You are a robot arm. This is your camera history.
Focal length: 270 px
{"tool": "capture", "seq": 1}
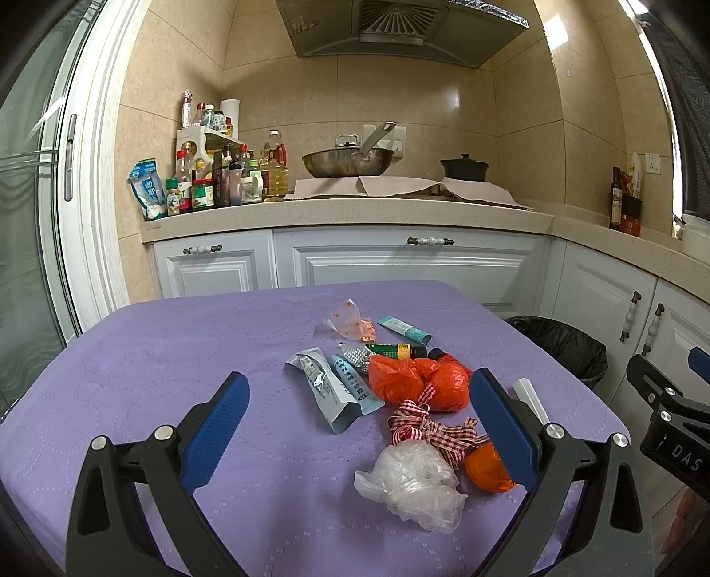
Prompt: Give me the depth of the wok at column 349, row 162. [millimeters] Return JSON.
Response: {"estimate_mm": 754}

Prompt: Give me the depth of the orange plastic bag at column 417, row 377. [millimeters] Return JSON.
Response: {"estimate_mm": 220}

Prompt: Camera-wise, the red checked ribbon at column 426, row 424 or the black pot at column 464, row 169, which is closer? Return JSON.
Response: {"estimate": "red checked ribbon"}

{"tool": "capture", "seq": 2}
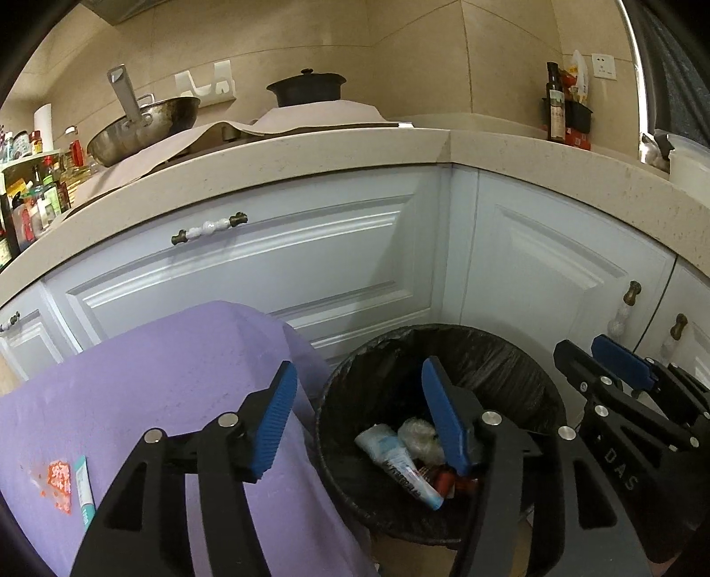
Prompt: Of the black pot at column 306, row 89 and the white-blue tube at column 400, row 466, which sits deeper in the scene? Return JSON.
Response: {"estimate": "black pot"}

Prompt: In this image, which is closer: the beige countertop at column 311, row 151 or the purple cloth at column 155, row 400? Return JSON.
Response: {"estimate": "purple cloth"}

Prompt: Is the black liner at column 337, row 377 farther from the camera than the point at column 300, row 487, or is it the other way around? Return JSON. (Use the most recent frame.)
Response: {"estimate": "black liner at column 337, row 377"}

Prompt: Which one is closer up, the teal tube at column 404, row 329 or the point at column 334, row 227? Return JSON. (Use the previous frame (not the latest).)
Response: {"estimate": "teal tube at column 404, row 329"}

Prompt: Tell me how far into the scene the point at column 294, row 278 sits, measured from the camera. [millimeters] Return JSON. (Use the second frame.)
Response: {"estimate_mm": 442}

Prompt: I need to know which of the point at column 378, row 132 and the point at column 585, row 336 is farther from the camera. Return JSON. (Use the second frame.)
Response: {"estimate": "point at column 378, row 132"}

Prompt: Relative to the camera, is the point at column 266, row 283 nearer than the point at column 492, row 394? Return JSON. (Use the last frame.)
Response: {"estimate": false}

